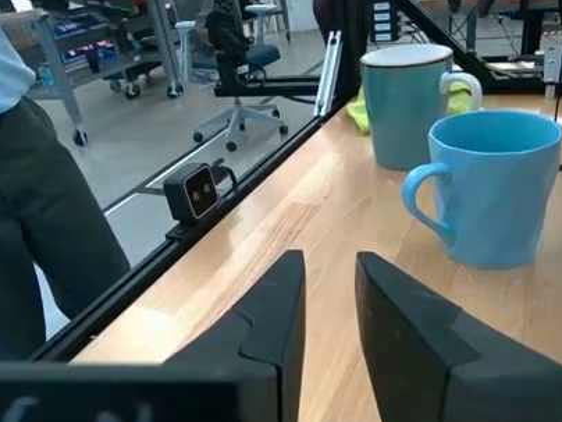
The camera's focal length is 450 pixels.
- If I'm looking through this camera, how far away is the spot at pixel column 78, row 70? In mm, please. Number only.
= 3871
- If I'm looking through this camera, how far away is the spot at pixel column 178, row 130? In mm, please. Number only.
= 3633
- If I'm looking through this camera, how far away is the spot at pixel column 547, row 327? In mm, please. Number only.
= 275
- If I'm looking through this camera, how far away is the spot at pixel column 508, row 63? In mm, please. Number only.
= 750
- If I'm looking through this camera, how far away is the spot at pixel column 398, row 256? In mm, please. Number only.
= 362
